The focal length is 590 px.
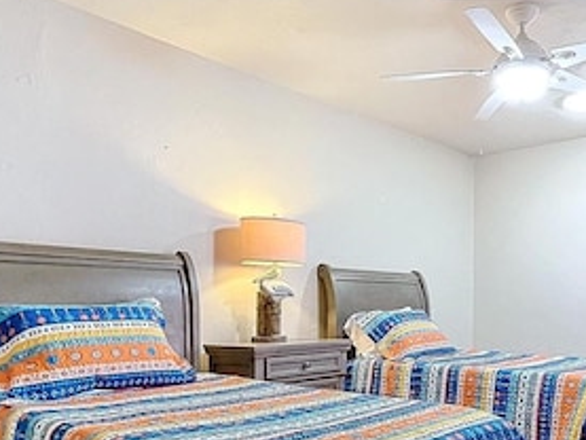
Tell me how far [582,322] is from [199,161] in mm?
3295

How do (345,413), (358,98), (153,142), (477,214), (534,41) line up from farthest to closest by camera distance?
(477,214) > (358,98) > (153,142) > (534,41) > (345,413)

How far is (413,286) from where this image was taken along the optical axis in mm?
4775

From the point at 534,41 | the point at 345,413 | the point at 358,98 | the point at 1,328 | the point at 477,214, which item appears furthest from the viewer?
the point at 477,214

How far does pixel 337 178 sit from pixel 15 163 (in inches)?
80.9

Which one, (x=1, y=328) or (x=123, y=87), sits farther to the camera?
(x=123, y=87)

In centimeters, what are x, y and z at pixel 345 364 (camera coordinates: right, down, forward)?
(35, 94, 377)

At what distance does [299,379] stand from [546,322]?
2.59 meters

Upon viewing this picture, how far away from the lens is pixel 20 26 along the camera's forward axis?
3.26m

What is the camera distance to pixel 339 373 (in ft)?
12.2

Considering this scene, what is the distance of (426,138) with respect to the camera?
518 centimetres

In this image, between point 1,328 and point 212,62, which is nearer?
point 1,328

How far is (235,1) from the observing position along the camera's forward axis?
3.11m

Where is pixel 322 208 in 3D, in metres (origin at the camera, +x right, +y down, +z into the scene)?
(0.24, -0.06, 4.38)

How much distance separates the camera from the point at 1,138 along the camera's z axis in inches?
124

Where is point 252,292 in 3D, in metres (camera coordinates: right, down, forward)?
(-0.23, 0.49, 3.94)

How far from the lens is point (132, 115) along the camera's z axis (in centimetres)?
357

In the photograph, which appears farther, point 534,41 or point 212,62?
point 212,62

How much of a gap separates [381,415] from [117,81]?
2.41 metres

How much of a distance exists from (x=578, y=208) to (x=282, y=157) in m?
2.55

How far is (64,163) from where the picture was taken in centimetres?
333

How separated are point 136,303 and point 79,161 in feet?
2.66

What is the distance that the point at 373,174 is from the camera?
4742 mm
